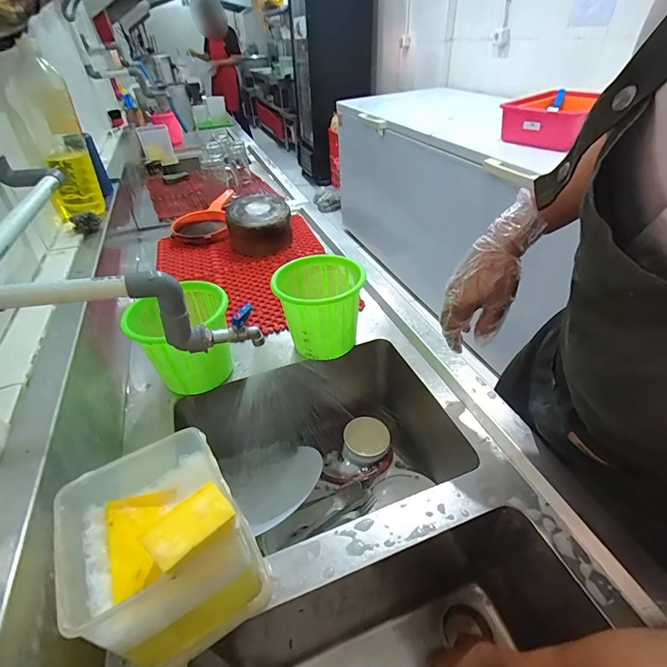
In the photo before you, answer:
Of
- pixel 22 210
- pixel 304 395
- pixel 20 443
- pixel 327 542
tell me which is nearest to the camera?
pixel 20 443

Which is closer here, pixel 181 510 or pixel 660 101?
pixel 660 101

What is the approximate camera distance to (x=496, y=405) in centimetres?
58.1

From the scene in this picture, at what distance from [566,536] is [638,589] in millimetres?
71

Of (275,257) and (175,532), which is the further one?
(275,257)

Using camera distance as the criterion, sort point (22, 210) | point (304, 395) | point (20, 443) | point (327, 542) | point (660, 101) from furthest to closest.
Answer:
1. point (304, 395)
2. point (22, 210)
3. point (327, 542)
4. point (20, 443)
5. point (660, 101)

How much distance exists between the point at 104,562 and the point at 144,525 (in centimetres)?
4.2

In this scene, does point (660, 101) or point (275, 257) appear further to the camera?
point (275, 257)

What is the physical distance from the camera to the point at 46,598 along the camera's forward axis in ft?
1.024

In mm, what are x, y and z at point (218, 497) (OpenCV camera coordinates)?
(-96, 136, 310)

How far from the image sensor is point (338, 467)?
2.499 feet

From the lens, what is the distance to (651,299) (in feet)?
0.715

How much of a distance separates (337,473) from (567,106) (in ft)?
5.780

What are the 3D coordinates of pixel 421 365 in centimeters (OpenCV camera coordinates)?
(16.0, 5.9, 68.2)

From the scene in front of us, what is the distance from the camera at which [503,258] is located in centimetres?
44.0

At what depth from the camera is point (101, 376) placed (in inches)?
23.04

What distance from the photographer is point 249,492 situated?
0.723 meters

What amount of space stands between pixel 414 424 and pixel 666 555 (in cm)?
47.9

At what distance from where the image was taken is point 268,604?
0.397 meters

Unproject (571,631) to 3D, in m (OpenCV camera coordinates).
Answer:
(0.419, 0.526, 0.660)

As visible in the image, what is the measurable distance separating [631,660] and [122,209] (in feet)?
5.262

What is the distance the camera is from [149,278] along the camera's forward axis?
1.248 feet

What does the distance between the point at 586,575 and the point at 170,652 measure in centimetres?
43.2
